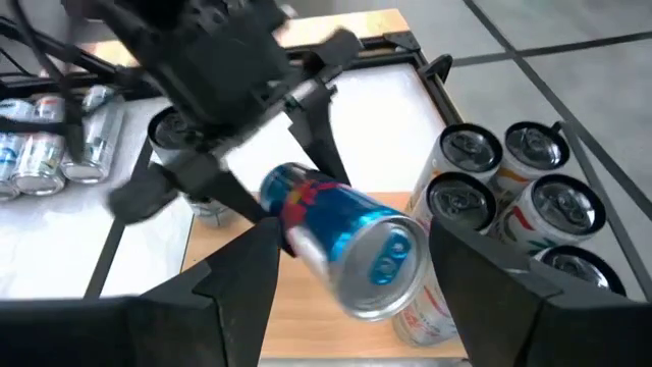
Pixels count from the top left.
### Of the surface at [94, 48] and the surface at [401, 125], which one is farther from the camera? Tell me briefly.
It would be the surface at [94, 48].

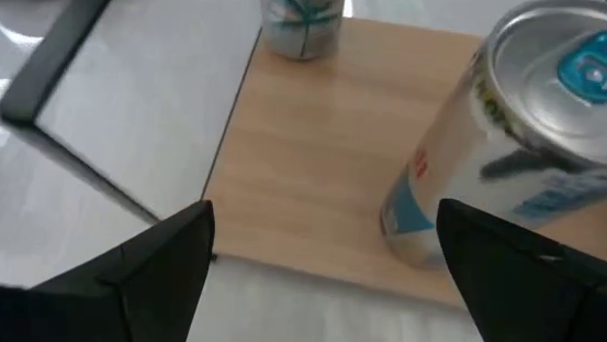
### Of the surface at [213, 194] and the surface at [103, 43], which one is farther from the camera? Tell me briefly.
It would be the surface at [103, 43].

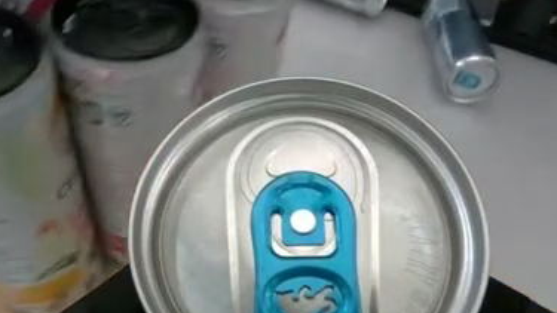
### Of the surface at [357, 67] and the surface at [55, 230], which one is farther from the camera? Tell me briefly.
It would be the surface at [357, 67].

